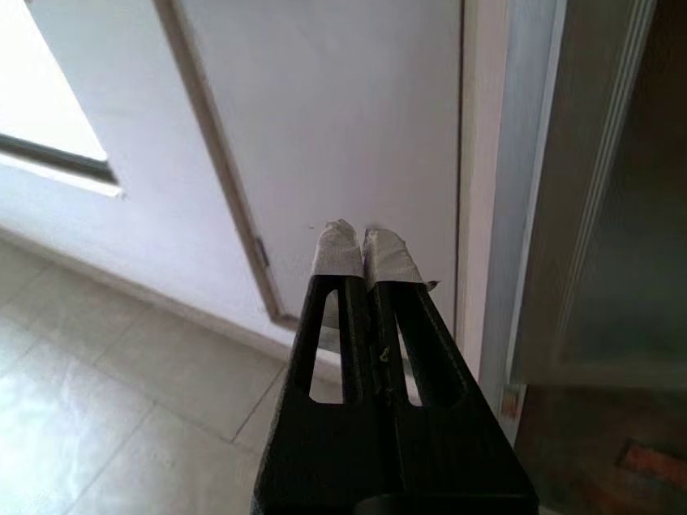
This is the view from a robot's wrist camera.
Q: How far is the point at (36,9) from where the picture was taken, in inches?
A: 42.2 inches
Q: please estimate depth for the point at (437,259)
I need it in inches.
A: 40.9 inches
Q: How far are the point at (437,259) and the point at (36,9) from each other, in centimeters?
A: 97.3 centimeters
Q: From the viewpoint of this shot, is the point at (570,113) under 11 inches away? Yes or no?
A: no
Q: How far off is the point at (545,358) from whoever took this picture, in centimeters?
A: 74.7 centimeters
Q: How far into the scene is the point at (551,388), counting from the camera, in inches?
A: 30.9 inches
